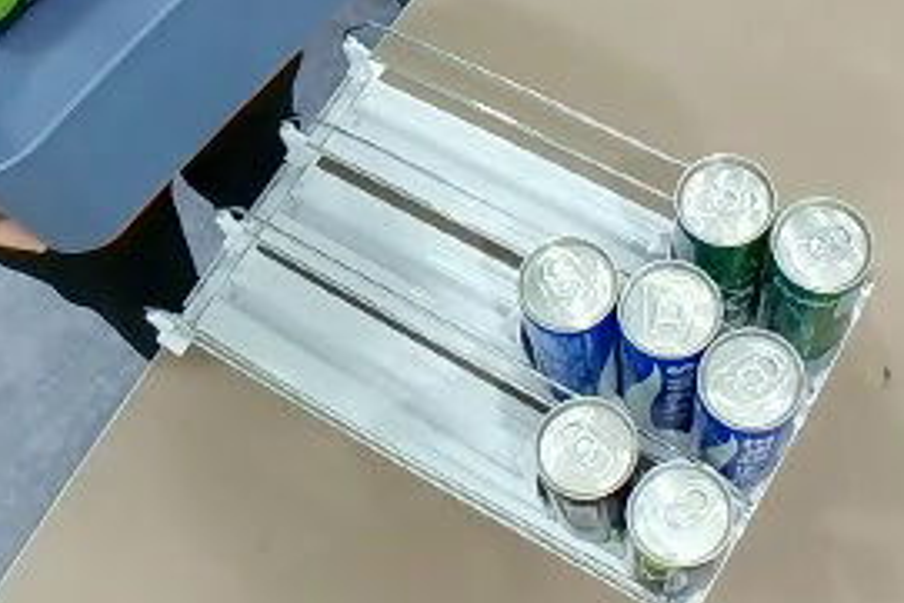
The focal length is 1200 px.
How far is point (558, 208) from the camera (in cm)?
75.4
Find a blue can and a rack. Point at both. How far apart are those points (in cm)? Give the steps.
Blue can: pixel (568, 278), depth: about 59.2 cm
Rack: pixel (355, 294), depth: about 75.7 cm
Difference in the image plane: about 11.5 cm
Depth difference = 75.7 - 59.2 = 16.5 cm
Distance = sqrt(difference in the image plane^2 + depth difference^2) = sqrt(11.5^2 + 16.5^2) = 20.1 cm
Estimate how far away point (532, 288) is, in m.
0.596
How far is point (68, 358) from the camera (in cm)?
179.6
